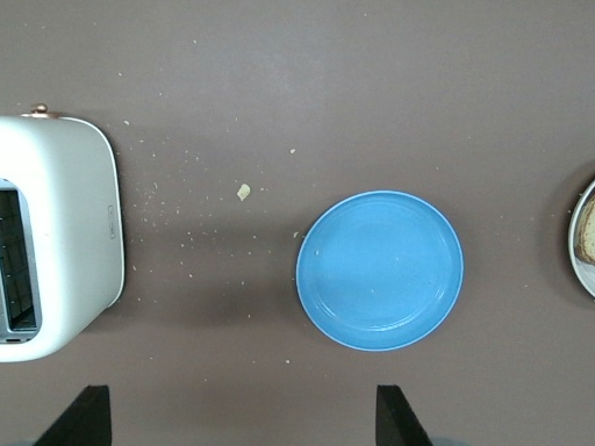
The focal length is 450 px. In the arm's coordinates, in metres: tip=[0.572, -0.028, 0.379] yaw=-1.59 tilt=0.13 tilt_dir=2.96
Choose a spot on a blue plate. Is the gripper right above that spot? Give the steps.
Blue plate: pixel (379, 270)
Spot straight below the gripper: (271, 207)
Offset right in the picture ≈ 0.132 m
Offset up in the picture ≈ -0.078 m
Picture right, in the arm's axes = (cos(yaw), sin(yaw)) = (cos(-1.59), sin(-1.59)) = (-0.019, -1.000)
Picture up, in the arm's axes = (-sin(yaw), cos(yaw)) = (1.000, -0.019)
Move = offset right × picture right + offset up × picture up = 0.132 × (-0.019, -1.000) + (-0.078) × (1.000, -0.019) = (-0.081, -0.131) m
Goal = tip + move = (0.572, -0.028) + (-0.081, -0.131) = (0.491, -0.159) m
Distance to move = √((-0.081)² + (-0.131)²) = 0.154 m
Lined up (within 0.02 m)? 0.154 ≥ 0.02, so no
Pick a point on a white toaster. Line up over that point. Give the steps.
White toaster: pixel (13, 238)
Spot straight below the gripper: (271, 207)
Offset right in the picture ≈ -0.235 m
Offset up in the picture ≈ -0.001 m
Picture right, in the arm's axes = (cos(yaw), sin(yaw)) = (cos(-1.59), sin(-1.59)) = (-0.019, -1.000)
Picture up, in the arm's axes = (-sin(yaw), cos(yaw)) = (1.000, -0.019)
Move = offset right × picture right + offset up × picture up = -0.235 × (-0.019, -1.000) + (-0.001) × (1.000, -0.019) = (0.003, 0.235) m
Goal = tip + move = (0.572, -0.028) + (0.003, 0.235) = (0.575, 0.207) m
Distance to move = √(0.003² + 0.235²) = 0.235 m
Lined up to begin with (within 0.02 m)? 0.235 ≥ 0.02, so no
